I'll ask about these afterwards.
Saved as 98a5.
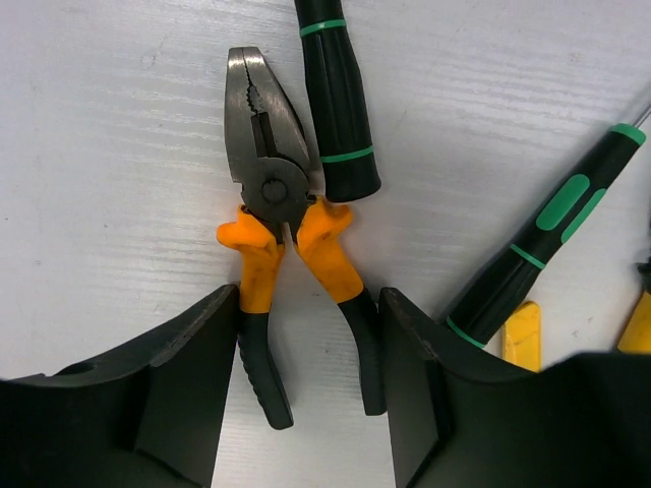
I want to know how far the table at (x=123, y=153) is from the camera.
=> 12.7 cm
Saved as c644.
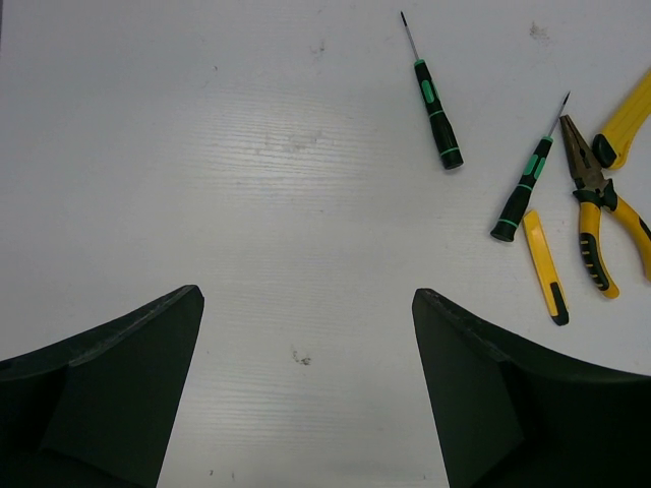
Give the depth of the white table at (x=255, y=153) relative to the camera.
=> 34.5 cm
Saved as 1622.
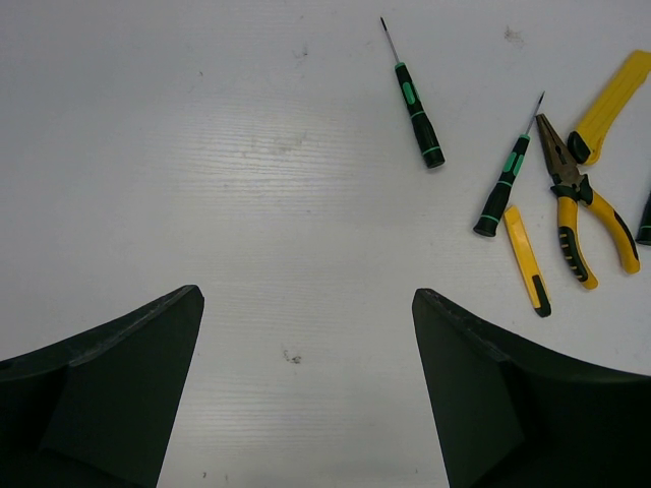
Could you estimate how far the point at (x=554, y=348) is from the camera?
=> 35.0 cm
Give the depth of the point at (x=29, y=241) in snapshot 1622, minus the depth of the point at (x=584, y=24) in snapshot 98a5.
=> 22.6 cm
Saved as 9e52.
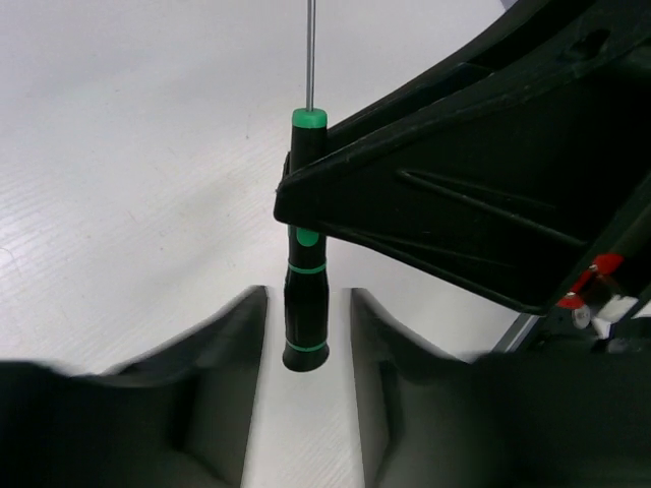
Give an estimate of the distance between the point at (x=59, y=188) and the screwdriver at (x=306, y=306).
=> 19.2 cm
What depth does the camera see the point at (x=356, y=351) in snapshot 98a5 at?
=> 16.0 cm
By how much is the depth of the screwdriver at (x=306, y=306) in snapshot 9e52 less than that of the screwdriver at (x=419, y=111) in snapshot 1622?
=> 21.4 cm
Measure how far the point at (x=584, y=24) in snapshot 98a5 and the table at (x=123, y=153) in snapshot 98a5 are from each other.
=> 14.6 cm
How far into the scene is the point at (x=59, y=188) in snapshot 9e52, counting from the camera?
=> 23.6 cm
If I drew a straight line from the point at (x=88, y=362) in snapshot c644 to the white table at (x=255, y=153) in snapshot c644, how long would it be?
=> 28.7 cm
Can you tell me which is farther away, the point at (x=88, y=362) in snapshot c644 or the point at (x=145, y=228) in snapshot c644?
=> the point at (x=145, y=228) in snapshot c644
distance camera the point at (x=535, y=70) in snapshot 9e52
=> 8.2 cm
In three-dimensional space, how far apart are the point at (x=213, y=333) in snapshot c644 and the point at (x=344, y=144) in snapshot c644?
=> 19.9 cm
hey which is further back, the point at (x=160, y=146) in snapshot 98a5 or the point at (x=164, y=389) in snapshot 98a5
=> the point at (x=160, y=146) in snapshot 98a5
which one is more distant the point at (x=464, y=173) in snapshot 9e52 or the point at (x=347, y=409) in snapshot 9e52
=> the point at (x=347, y=409) in snapshot 9e52
